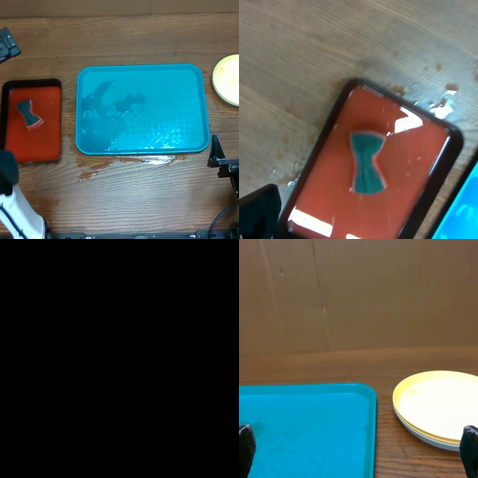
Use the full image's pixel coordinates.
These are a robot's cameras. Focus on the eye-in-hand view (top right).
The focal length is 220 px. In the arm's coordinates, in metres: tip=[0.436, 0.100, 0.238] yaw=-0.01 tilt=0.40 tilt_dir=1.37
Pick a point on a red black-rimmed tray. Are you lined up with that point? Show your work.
Red black-rimmed tray: pixel (371, 119)
Spot straight below the gripper: (373, 133)
Offset right in the picture ≈ -0.001 m
Offset up in the picture ≈ 0.018 m
Picture right, in the arm's axes = (cos(yaw), sin(yaw)) = (cos(-0.01), sin(-0.01)) = (1.000, -0.010)
Picture up, in the arm's axes = (-sin(yaw), cos(yaw)) = (0.010, 1.000)
Move = offset right × picture right + offset up × picture up = -0.001 × (1.000, -0.010) + 0.018 × (0.010, 1.000) = (-0.001, 0.018) m
New position = tip + move = (0.436, 0.100) + (-0.001, 0.018) = (0.435, 0.118) m
Distance to move = √((-0.001)² + 0.018²) = 0.018 m
Lined up (within 0.02 m)? 0.018 < 0.02, so yes
